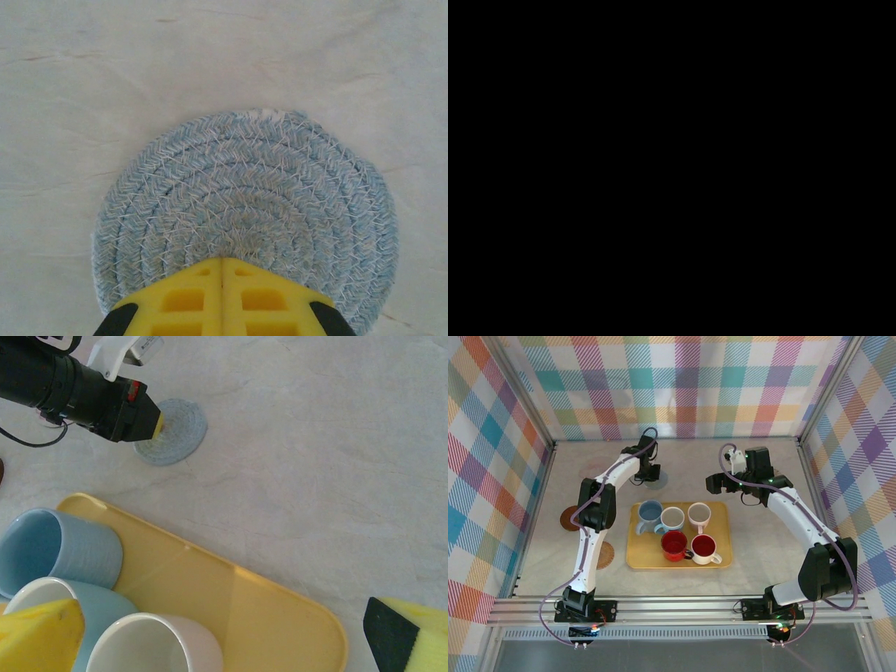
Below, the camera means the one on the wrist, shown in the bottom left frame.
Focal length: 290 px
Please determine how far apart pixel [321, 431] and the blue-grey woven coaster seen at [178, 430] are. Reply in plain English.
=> Best guess: 18.4 cm.
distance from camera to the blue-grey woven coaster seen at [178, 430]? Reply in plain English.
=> Estimated at 38.7 cm.
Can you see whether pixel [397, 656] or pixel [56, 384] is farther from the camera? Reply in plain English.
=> Farther: pixel [56, 384]
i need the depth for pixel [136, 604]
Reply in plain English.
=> 31.2 cm from the camera.
